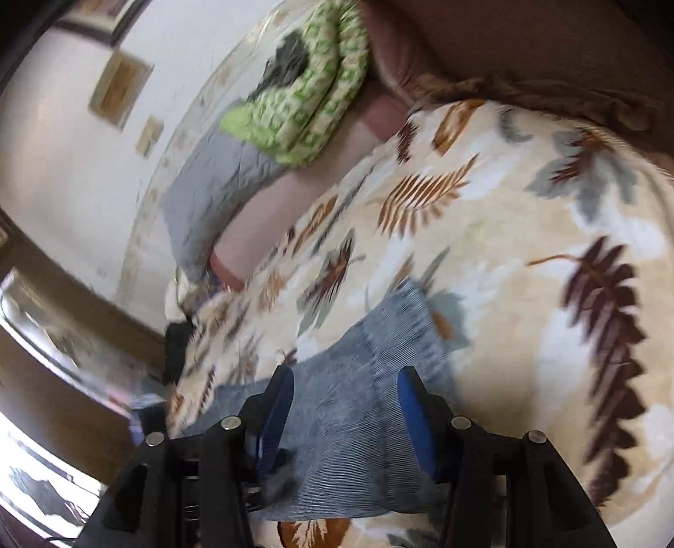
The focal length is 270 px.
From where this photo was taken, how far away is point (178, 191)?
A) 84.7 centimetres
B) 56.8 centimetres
A
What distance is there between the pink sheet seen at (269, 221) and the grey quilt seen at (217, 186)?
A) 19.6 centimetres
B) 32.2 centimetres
A
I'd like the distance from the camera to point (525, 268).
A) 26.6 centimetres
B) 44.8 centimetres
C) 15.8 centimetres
C
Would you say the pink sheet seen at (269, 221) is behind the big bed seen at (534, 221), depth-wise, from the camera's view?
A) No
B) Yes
B
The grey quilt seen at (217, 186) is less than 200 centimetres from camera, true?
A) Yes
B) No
A
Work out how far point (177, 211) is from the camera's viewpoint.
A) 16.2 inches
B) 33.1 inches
B
